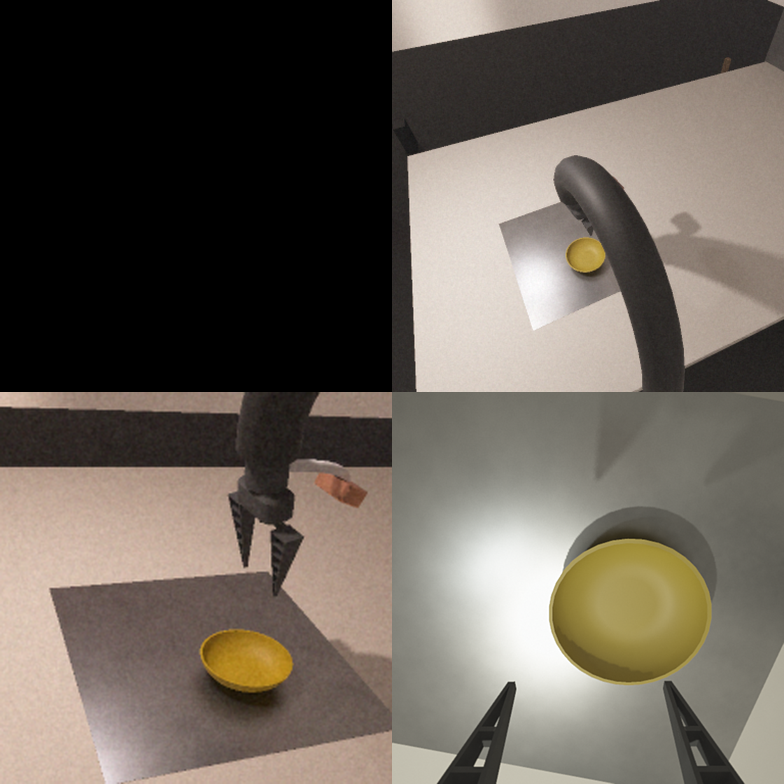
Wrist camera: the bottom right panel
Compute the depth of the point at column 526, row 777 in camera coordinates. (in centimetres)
about 34.5 cm
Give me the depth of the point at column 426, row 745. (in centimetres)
about 33.7 cm
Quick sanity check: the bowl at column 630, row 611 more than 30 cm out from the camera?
no
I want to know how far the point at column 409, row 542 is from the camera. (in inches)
about 9.9 in
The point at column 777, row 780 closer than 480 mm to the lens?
yes
